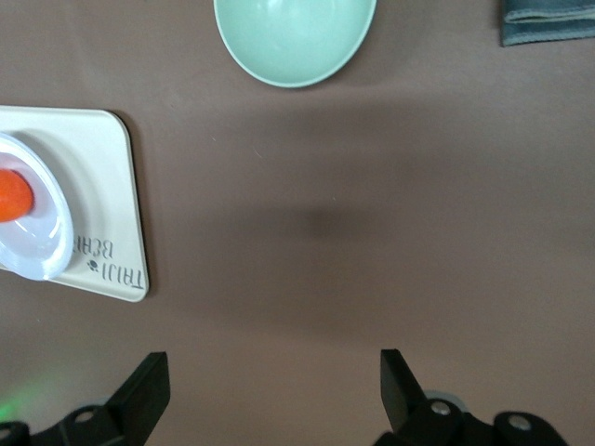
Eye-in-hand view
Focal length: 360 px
Operator: please estimate depth for the spot at pixel [404, 184]
(Unit: centimeters) Format: JSON
Robot: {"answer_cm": 34.7}
Operator: Between the spot at pixel [505, 14] and the spot at pixel [234, 172], which is further from where the shot was taken? Format: JSON
Robot: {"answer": "spot at pixel [234, 172]"}
Operator: camera distance: the spot at pixel [123, 349] less than the spot at pixel [237, 147]? Format: JSON
Robot: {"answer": false}
Operator: How far from the camera would you say the spot at pixel [96, 177] is, in centimeters? Format: JSON
Robot: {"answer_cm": 47.7}
Operator: i need the depth for the spot at pixel [122, 205]
(Unit: centimeters) Format: JSON
Robot: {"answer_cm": 47.7}
